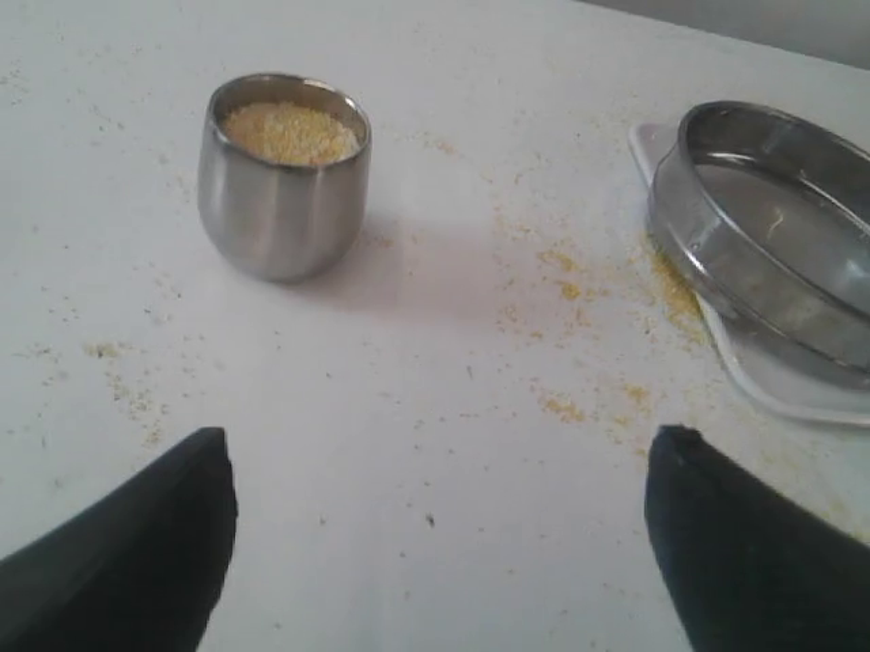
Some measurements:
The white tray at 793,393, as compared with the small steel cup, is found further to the right in the image.
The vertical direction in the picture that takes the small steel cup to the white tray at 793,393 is down.
